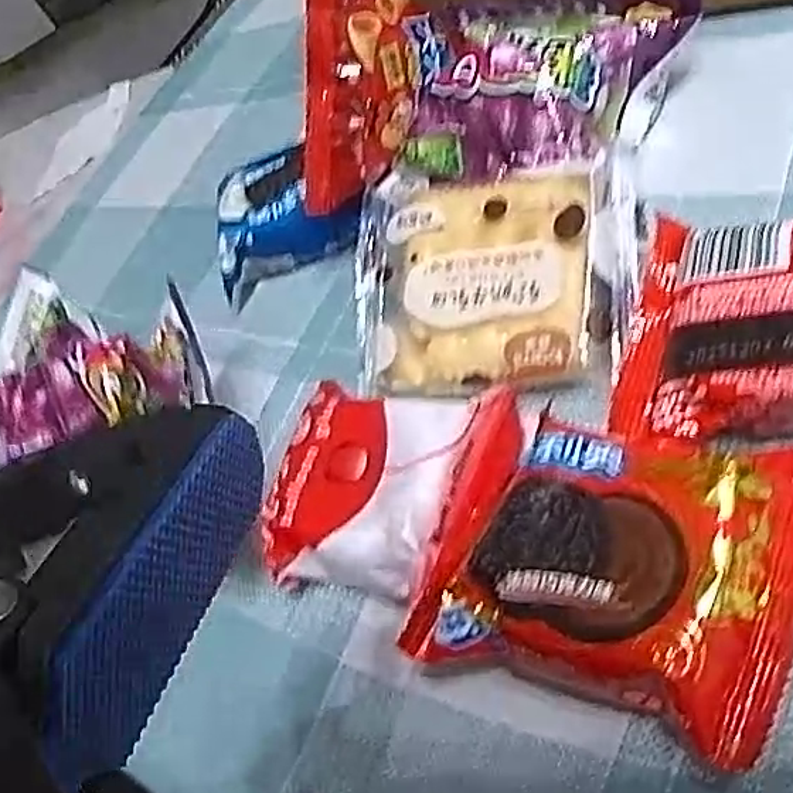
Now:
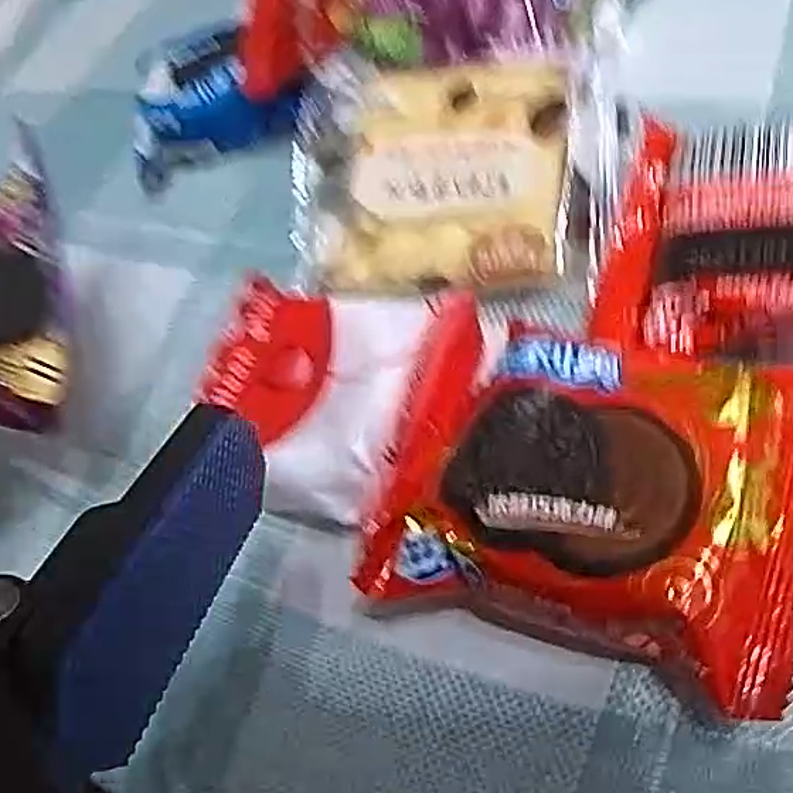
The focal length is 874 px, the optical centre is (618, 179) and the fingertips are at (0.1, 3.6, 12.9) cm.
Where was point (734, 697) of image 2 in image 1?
[715, 749]
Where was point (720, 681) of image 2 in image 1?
[703, 734]
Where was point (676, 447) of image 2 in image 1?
[666, 528]
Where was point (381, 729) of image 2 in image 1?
[429, 775]
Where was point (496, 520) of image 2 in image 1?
[510, 594]
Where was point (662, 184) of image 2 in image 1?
[671, 282]
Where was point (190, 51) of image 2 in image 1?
[261, 169]
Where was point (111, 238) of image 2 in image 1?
[203, 346]
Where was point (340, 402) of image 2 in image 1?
[390, 492]
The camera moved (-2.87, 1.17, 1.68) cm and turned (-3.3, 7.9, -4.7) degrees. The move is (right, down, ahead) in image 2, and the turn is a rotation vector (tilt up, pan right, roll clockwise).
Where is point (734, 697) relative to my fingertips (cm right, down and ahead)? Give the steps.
In image 1: (715, 749)
Lens distortion: noticeable, but triangulation still works here
With the camera's turn undone = (715, 749) rotated by (3.3, -7.9, 4.7) degrees = (550, 680)
Parallax in x = 550 − 734 = -184 px
Pixels from centre = 550 − 618 = -68 px
Depth = (focal length × move right − pixels from centre × move ahead) / parallax = (874 × (-2.87) − (-68) × 1.68) / (-184) = (-2508.38 − (-114.24)) / (-184) = -2394.14 / (-184) = 13.0 cm
Right of the camera ≈ 2.0 cm
Down from the camera ≈ 8.9 cm
From the fingertips = (right, down, depth) − fingertips = (2.0, 8.9, 13.0) − (0.1, 3.6, 12.9) = (1.9, 5.3, 0.1) cm
Would closing now pinch that exact spot? no
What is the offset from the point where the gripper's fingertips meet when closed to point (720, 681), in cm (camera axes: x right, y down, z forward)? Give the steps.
In image 1: (703, 734)
Lens distortion: noticeable, but triangulation still works here
With the camera's turn undone = (703, 734) rotated by (3.3, -7.9, 4.7) degrees = (539, 666)
Parallax in x = 539 − 720 = -181 px
Pixels from centre = 539 − 618 = -79 px
Depth = (focal length × move right − pixels from centre × move ahead) / parallax = (874 × (-2.87) − (-79) × 1.68) / (-181) = (-2508.38 − (-132.72)) / (-181) = -2375.66 / (-181) = 13.1 cm
Right of the camera ≈ 1.7 cm
Down from the camera ≈ 8.6 cm
From the fingertips = (right, down, depth) − fingertips = (1.7, 8.6, 13.1) − (0.1, 3.6, 12.9) = (1.6, 5.0, 0.2) cm
Would closing now pinch that exact spot? no
